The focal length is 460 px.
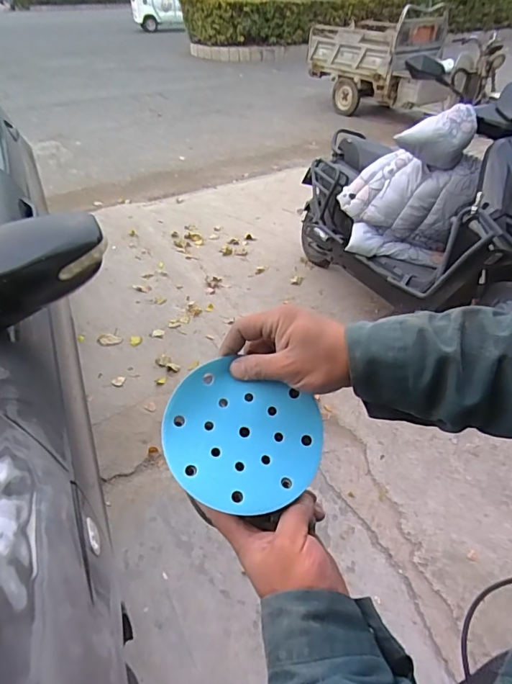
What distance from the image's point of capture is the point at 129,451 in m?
1.83

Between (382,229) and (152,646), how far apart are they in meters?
1.88

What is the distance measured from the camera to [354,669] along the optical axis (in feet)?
1.04

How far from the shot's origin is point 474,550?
1443 mm

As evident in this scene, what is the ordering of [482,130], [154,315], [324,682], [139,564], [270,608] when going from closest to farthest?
[324,682] → [270,608] → [139,564] → [482,130] → [154,315]

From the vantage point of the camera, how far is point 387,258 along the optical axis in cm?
223.9

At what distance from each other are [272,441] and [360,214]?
1987 millimetres

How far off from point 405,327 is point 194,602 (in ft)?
4.17

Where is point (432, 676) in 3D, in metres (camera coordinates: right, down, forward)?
(0.456, 0.863, 1.193)

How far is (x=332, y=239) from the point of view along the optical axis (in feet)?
8.18

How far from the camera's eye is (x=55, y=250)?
87.5cm

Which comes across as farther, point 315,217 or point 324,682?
point 315,217

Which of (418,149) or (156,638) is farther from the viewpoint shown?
(418,149)

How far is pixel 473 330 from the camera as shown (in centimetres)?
38.1

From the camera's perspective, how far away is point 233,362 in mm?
435

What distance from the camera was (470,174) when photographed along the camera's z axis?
1.89 m

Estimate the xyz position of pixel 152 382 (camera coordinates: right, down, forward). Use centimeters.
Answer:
(-48.0, 18.8, 213.3)

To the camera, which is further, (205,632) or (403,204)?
(403,204)

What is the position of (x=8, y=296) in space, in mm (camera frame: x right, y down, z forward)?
(-447, -83, 835)

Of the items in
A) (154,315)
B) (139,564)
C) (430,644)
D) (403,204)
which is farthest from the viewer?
(154,315)

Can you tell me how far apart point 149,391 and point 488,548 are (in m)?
1.43

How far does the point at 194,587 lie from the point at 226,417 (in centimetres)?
118.2

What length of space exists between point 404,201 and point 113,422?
1.61 metres
